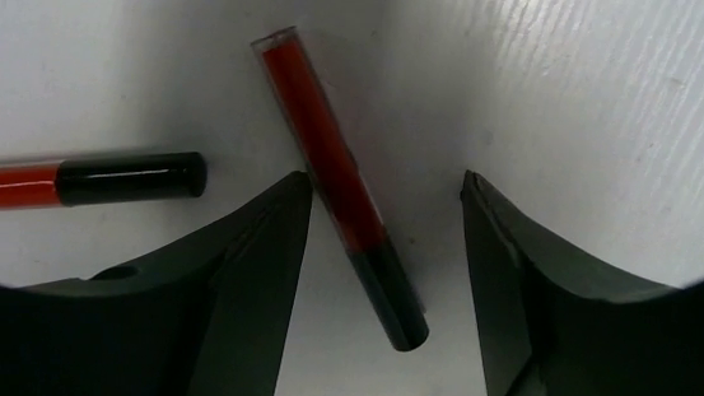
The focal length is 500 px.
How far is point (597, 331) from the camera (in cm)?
4.9
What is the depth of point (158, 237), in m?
0.16
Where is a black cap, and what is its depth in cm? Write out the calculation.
Location: (164, 176)
Edges: (56, 184), (207, 173)
Size in pixels = √((207 - 56)² + (184 - 173)²) = 151 px
True size ≈ 4.1 cm
Distance from the camera = focal length × true size / size in pixels = 500 × 4.1 / 151 = 13.6 cm
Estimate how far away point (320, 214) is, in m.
0.15
